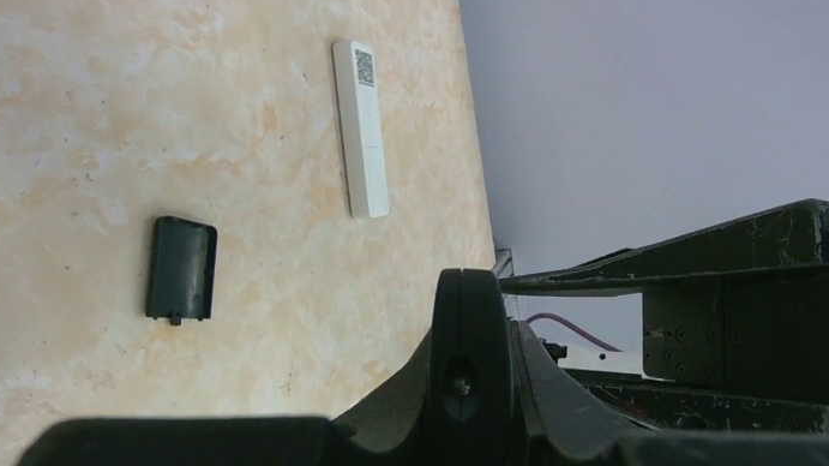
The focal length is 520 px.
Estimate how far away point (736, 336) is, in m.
0.192
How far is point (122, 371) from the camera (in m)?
0.267
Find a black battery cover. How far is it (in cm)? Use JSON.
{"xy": [181, 268], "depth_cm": 29.2}
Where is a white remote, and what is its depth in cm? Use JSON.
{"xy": [361, 129], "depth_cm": 44.4}
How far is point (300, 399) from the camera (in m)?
0.395
